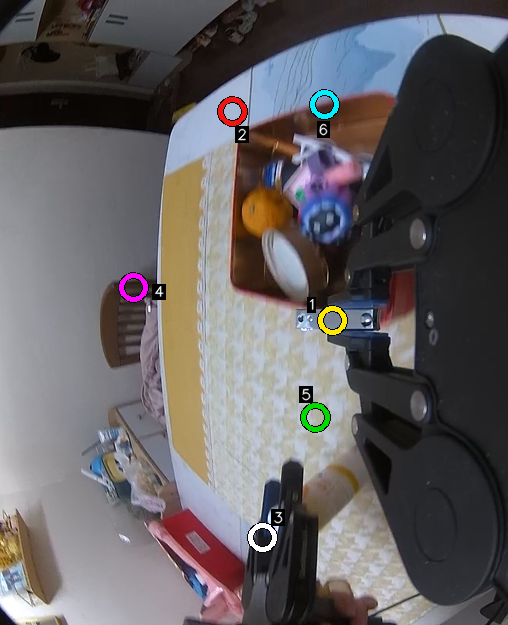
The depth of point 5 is 33 centimetres.
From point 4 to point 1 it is 104 centimetres.
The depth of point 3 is 22 centimetres.
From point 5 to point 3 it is 16 centimetres.
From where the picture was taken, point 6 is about 20 centimetres away.
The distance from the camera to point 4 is 101 centimetres.
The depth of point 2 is 37 centimetres.
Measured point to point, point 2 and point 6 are 25 centimetres apart.
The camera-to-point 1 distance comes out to 13 centimetres.
